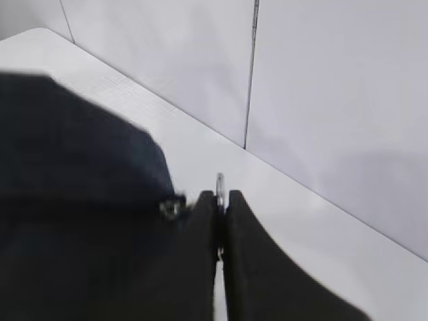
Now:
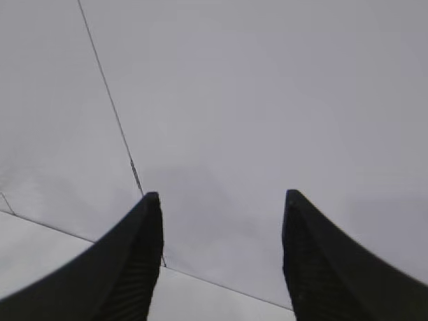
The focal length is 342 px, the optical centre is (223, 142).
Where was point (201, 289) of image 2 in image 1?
[274, 180]
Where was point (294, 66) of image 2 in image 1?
out of view
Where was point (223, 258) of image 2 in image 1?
[319, 152]
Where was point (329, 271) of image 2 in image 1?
on the gripper
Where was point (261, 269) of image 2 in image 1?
[370, 179]
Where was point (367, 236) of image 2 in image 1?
out of view
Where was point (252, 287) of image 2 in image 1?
[342, 196]
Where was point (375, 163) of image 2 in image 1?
out of view
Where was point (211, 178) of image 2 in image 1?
[365, 34]
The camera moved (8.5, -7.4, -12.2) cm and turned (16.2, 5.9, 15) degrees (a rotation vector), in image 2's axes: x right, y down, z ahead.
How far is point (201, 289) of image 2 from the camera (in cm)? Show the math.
Match in image 1: (274, 180)
Lens distortion: small
Corrected for the turn = (274, 180) rotated by (-16.2, -5.9, -15) degrees = (263, 271)
Parallax in x = 263 - 201 = 62 px
Pixels from centre = 263 - 223 = 40 px
Depth = (focal length * move right - pixels from centre * move ahead) / parallax = (342 * 8.5 - 40 * (-12.2)) / 62 = (2907 - (-488)) / 62 = 3395 / 62 = 54.8 cm
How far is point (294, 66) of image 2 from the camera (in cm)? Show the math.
Match in image 1: out of view, so can't triangulate
Estimated depth ≈ 30.4 cm
